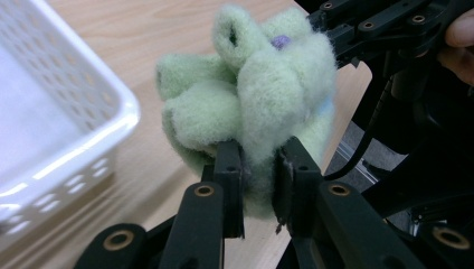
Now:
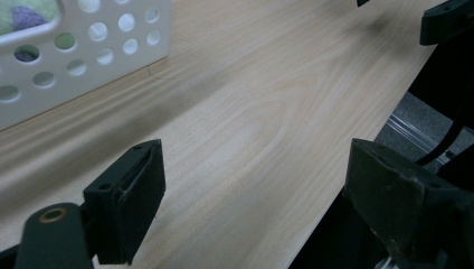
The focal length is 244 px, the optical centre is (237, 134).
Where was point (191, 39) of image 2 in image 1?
[138, 143]
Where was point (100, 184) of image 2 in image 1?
on the gripper
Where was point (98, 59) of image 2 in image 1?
[44, 211]
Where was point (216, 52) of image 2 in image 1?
[162, 156]
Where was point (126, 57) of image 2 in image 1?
[73, 194]
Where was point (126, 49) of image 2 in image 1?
[73, 191]
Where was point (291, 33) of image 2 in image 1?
hidden
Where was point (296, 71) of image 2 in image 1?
hidden
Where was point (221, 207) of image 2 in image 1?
out of view
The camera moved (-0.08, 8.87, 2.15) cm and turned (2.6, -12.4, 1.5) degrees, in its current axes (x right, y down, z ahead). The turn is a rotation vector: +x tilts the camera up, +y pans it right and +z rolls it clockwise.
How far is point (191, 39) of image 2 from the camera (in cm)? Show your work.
Match in image 1: (138, 143)
Lens distortion: small
With the camera's turn undone = (138, 143) rotated by (-2.6, 12.4, -1.5) degrees = (196, 155)
Shift in y = 155 − 39 = 116 px
Pixels from centre = 155 − 134 = 21 px
Depth = (focal length × move down − pixels from centre × move ahead) / shift = (244 × 8.87 − 21 × 2.15) / 116 = (2164.28 − 45.15) / 116 = 2119.13 / 116 = 18.3 cm
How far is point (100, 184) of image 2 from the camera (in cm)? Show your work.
Match in image 1: it moves with the camera, so can't triangulate
Depth ≈ 6.3 cm
